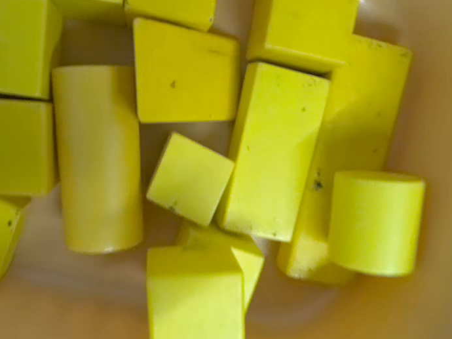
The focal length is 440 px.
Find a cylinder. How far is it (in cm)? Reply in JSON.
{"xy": [96, 117], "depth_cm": 14.9}
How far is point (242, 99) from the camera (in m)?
0.17
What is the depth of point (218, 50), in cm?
16.3
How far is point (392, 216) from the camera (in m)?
0.15
